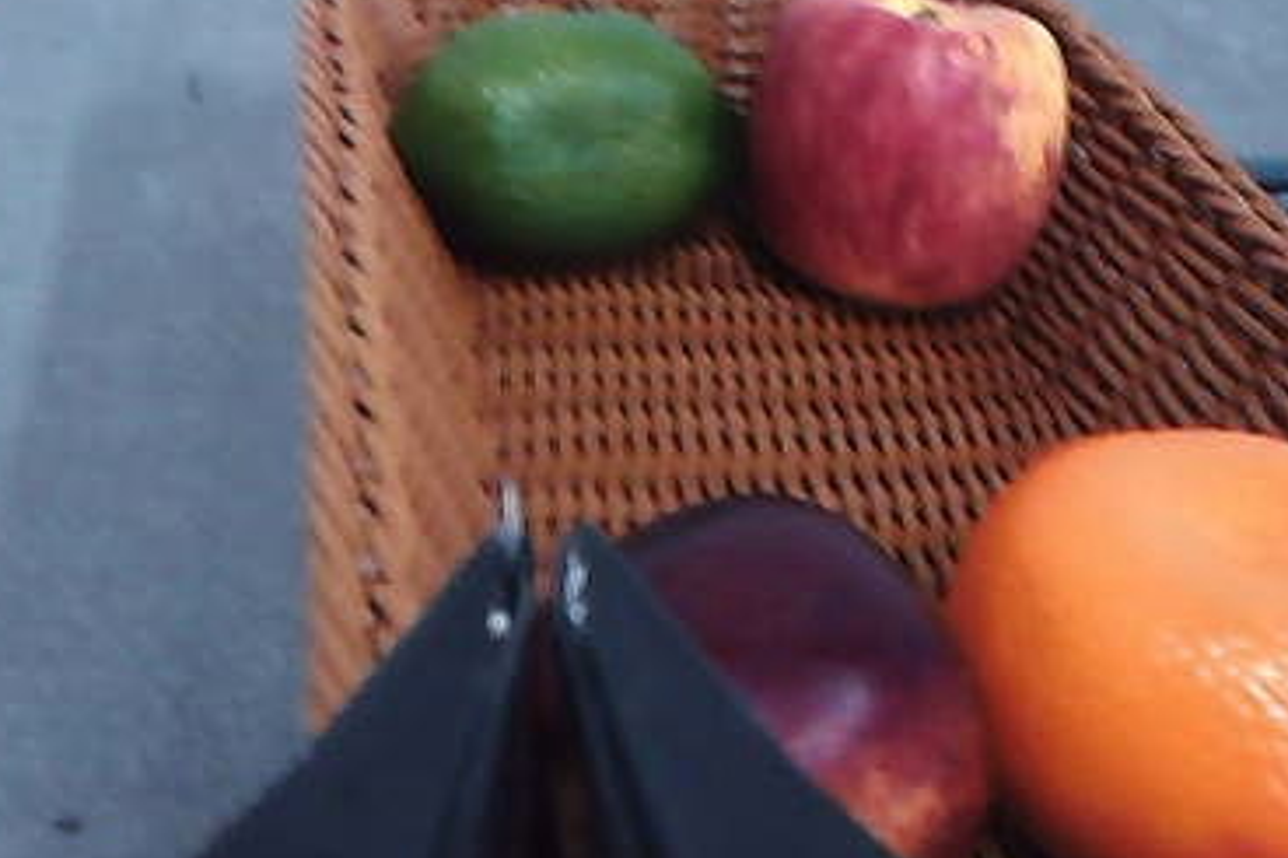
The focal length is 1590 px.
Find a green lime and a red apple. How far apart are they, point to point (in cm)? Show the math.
Green lime: pixel (554, 131), depth ≈ 34.6 cm
Red apple: pixel (911, 113), depth ≈ 33.6 cm
Difference in the image plane ≈ 7.6 cm
Depth difference = 34.6 − 33.6 = 1.0 cm
Distance = √(difference in the image plane² + depth difference²) = √(7.6² + 1.0²) = 7.7 cm
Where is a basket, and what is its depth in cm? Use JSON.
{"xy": [638, 390], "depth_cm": 34.0}
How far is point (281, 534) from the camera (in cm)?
30.8
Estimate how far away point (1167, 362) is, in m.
0.328
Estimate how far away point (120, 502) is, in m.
0.312
